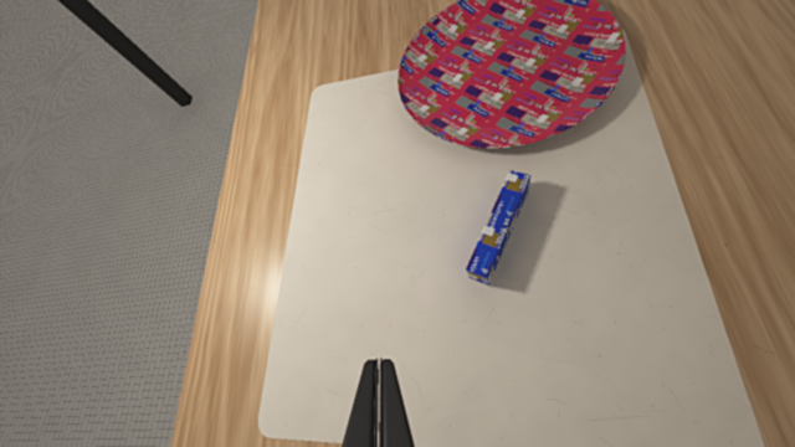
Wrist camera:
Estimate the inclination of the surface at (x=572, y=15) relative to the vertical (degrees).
73°
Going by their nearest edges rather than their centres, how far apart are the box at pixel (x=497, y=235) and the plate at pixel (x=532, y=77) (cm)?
2.9 cm
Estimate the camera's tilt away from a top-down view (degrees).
29°
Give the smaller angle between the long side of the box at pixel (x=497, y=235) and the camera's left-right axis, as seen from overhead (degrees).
62°
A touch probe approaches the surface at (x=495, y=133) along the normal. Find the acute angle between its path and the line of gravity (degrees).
16°
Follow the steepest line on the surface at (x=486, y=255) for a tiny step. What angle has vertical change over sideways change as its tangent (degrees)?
1°
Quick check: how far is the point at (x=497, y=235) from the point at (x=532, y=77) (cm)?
18.1 cm
